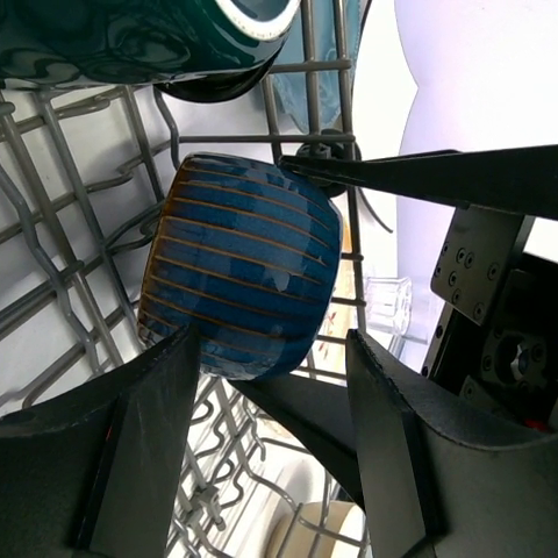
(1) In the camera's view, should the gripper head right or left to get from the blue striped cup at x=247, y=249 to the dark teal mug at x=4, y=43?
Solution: left
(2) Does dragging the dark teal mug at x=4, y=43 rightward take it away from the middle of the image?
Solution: no
